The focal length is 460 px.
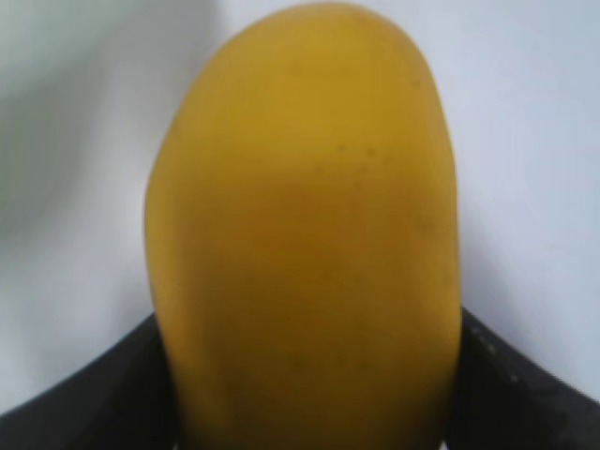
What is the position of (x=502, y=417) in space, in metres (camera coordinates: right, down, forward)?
(0.034, 0.035, 0.078)

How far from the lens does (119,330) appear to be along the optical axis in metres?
0.125

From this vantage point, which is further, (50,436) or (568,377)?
(568,377)

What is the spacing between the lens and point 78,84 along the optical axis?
0.124m

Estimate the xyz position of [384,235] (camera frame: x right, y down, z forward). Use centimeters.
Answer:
(1.4, 0.4, 7.5)

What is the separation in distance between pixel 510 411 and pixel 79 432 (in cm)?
6.5

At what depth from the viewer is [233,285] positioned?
7.4 cm

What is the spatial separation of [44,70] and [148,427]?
94mm

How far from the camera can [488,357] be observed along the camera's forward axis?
8.7 cm

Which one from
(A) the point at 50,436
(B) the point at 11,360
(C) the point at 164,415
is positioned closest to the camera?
(A) the point at 50,436

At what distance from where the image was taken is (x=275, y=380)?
0.242ft

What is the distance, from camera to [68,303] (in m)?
0.124

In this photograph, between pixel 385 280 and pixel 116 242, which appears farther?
pixel 116 242

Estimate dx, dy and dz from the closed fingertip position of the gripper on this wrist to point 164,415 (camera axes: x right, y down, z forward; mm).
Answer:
(-31, 8, -24)

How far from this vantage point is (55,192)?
0.124 metres

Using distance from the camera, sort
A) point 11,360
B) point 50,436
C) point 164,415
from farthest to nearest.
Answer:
point 11,360
point 164,415
point 50,436

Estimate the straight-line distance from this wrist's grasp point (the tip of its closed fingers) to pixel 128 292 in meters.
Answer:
0.051

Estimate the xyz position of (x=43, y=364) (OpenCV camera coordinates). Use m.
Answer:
(-0.068, 0.041, 0.123)

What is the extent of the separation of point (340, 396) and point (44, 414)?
45mm

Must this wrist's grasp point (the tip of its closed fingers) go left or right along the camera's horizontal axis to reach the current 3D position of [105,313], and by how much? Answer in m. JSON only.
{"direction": "left", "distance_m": 0.055}

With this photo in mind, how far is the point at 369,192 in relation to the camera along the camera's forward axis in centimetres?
7.5

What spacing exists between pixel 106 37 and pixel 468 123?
103mm

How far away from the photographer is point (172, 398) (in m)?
0.104

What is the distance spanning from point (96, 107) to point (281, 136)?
7.3 centimetres

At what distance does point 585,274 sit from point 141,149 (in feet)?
0.432

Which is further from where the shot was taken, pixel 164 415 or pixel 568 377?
pixel 568 377
